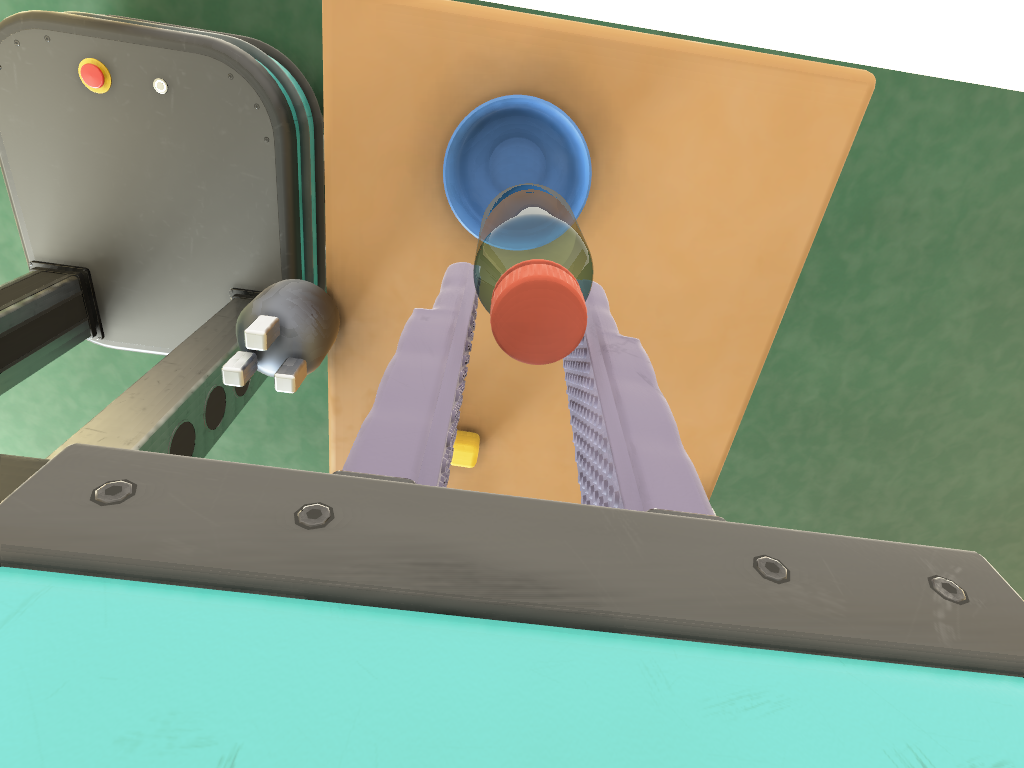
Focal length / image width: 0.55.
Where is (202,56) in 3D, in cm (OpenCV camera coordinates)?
(-46.6, -49.4, 87.7)

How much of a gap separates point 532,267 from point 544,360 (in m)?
0.023

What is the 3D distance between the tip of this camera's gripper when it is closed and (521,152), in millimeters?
271

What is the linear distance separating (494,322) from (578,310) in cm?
2.1

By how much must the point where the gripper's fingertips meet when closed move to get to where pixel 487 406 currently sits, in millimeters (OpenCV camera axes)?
(-27, 50, 347)

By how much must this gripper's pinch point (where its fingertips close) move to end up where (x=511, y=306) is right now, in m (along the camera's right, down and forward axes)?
(-0.004, 0.010, -0.067)

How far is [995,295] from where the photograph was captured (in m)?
1.330

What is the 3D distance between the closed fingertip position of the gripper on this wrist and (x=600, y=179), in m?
0.284

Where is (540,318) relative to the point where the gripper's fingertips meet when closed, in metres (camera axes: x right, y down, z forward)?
(0.003, 0.013, -0.065)

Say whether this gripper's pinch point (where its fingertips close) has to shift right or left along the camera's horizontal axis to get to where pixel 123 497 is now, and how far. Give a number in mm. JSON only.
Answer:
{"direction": "left", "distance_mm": 50}

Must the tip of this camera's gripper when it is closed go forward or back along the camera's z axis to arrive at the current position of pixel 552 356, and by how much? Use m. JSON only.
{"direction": "back", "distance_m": 0.060}

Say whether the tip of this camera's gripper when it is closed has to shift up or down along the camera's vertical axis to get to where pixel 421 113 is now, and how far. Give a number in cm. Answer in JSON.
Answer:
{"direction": "up", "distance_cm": 17.1}

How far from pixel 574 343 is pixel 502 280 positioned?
24 mm

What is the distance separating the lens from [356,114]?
430 mm

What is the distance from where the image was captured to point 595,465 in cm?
12.6

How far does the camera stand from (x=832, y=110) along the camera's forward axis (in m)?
0.425

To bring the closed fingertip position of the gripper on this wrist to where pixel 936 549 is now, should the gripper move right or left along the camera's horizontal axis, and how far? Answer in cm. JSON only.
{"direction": "right", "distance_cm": 5.7}

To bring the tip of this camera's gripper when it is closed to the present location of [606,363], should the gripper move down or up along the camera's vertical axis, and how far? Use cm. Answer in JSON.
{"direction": "down", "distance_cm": 2.3}

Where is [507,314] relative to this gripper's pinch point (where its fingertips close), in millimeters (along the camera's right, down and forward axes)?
(-5, 12, -66)

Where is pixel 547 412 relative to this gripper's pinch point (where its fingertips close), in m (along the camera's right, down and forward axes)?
(0.030, 0.056, 0.350)
